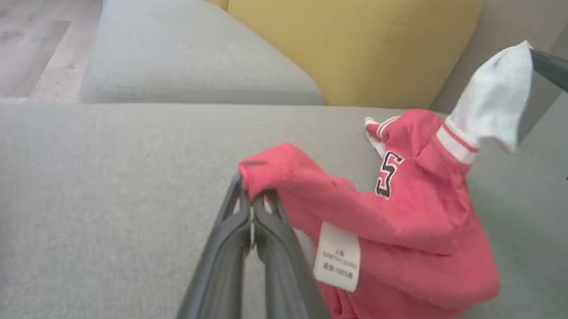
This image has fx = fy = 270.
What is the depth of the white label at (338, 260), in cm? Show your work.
Real size: about 2.5 cm
Opposite edges: (334, 286), (343, 230)
Size in pixels = sqrt((343 - 334)^2 + (286 - 230)^2) = 57 px
Distance = focal length * real size / size in pixels = 270 * 2.5 / 57 = 11.8 cm
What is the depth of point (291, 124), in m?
0.39
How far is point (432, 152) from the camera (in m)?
0.25
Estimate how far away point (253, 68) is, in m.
0.64
